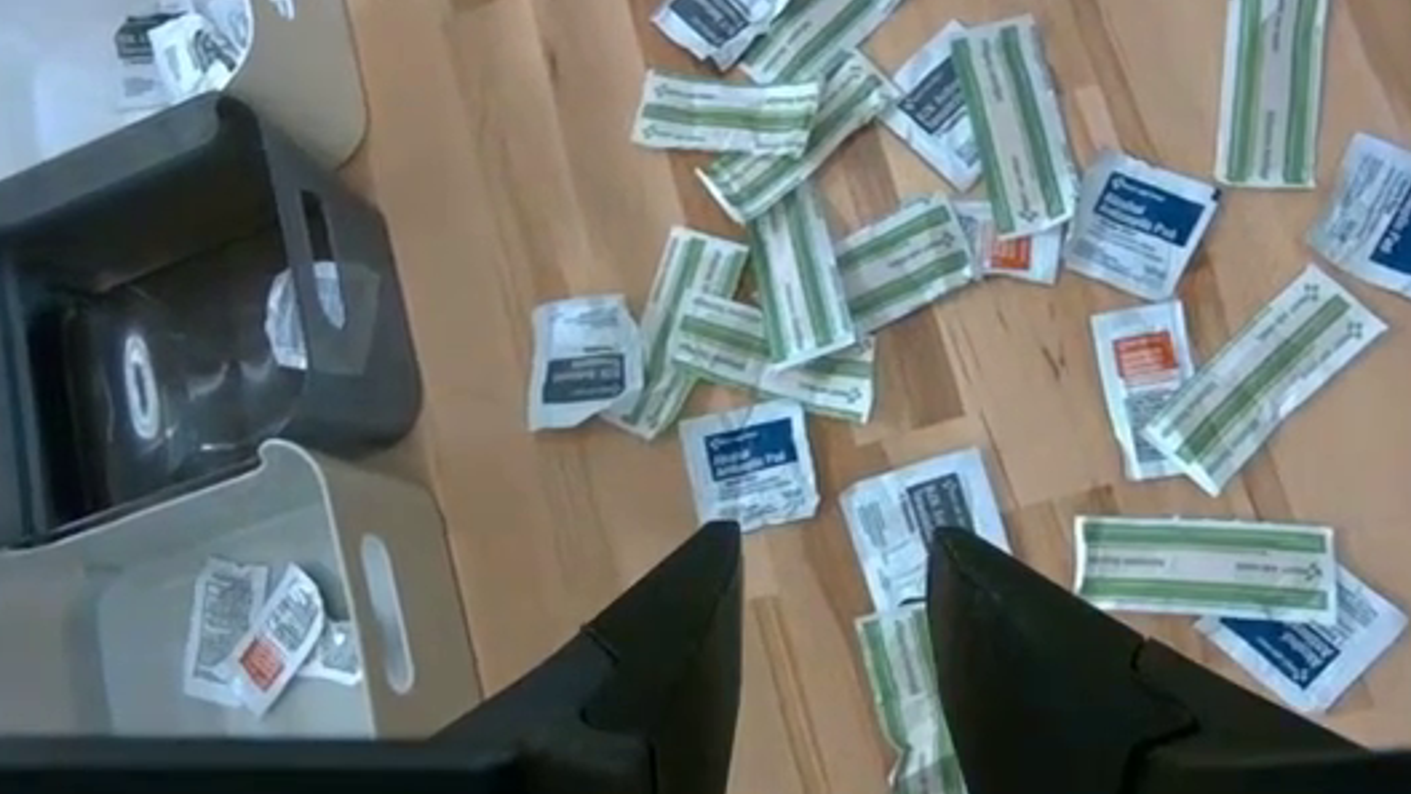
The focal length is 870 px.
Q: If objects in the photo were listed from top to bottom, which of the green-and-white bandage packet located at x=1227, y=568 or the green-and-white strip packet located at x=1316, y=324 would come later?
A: the green-and-white bandage packet
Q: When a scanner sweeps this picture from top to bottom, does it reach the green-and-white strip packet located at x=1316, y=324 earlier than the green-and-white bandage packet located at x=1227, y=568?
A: yes
